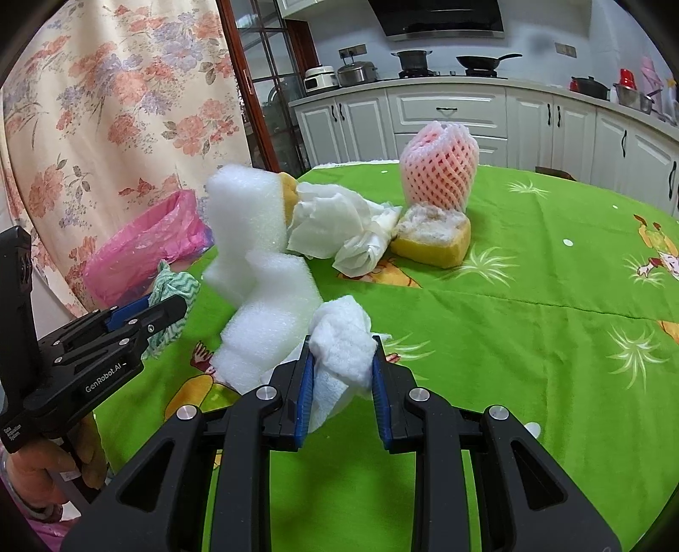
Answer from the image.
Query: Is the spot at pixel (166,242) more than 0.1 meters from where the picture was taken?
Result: yes
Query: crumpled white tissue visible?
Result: yes
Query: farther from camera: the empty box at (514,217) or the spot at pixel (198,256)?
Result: I can't spot any empty box.
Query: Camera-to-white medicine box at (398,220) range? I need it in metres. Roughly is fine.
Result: I don't see the white medicine box anywhere in the frame.
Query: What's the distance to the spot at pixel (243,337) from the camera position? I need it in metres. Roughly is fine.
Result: I'd estimate 0.16 meters.
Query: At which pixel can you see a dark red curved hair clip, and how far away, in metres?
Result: I can't find the dark red curved hair clip in this picture.
